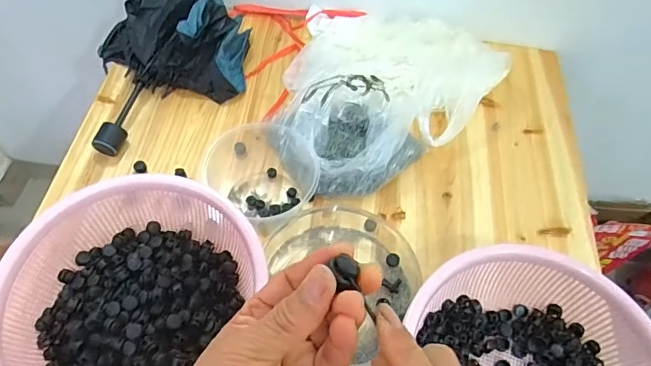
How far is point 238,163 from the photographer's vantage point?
27.63 inches

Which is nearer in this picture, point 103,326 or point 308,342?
point 308,342

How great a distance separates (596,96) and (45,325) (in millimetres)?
1655

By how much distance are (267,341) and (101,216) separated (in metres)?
0.505

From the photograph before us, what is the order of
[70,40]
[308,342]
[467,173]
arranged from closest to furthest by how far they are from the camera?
[308,342] < [467,173] < [70,40]

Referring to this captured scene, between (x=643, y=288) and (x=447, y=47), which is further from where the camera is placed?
(x=643, y=288)

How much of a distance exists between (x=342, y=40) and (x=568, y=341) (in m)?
0.567

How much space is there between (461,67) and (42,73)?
125.8 cm

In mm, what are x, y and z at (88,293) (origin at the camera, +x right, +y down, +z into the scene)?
(-277, 129, 552)

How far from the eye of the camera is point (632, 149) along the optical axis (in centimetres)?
148.6

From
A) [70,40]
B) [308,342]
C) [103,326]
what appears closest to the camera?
[308,342]

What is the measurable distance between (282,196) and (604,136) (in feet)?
4.359

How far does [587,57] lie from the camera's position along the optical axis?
5.154 ft

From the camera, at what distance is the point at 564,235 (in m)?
0.669

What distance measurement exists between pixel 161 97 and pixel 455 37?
1.638ft

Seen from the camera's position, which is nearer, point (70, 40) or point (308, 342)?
point (308, 342)

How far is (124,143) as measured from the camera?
0.706 m

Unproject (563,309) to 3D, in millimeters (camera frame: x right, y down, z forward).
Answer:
(294, 156, 586)

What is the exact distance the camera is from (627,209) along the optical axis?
1.251 metres

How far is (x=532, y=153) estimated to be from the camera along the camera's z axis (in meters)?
0.742

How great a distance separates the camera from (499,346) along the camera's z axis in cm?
57.7

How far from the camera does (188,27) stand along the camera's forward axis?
703 mm

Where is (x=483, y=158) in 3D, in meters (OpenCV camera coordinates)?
(0.242, -0.037, 0.726)
